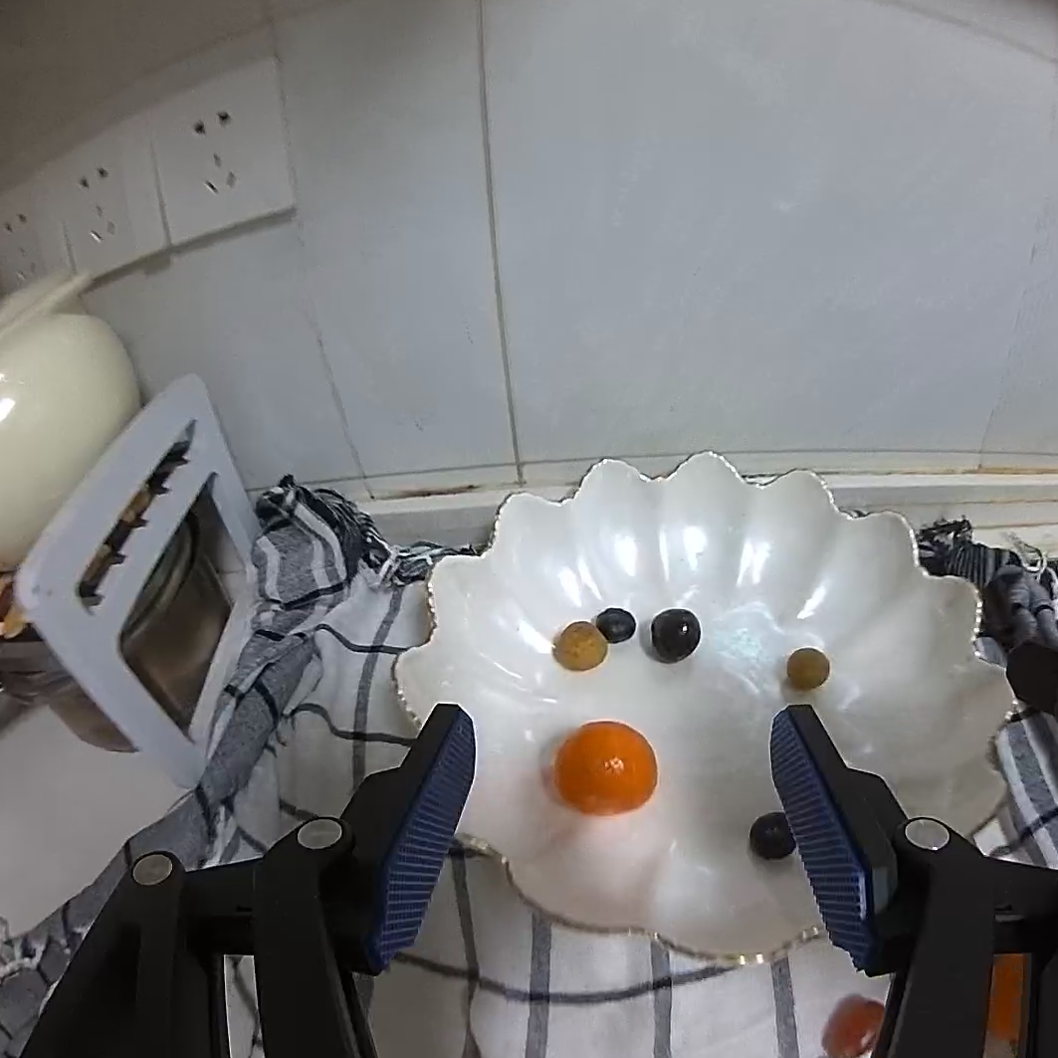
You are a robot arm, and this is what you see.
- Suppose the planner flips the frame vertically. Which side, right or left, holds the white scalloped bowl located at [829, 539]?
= right
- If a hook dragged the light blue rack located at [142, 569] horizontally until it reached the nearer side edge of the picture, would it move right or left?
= left
